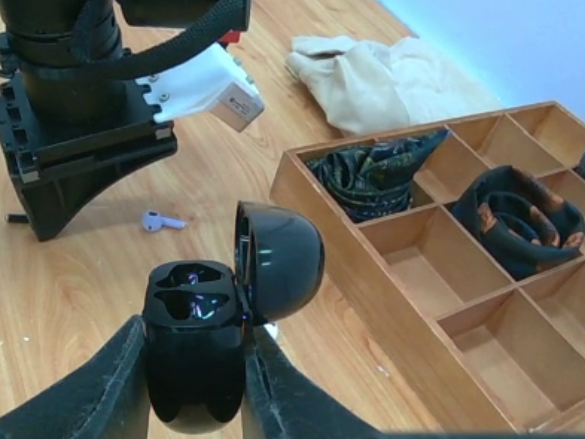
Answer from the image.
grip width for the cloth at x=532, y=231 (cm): 8.2
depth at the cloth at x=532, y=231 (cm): 44.1
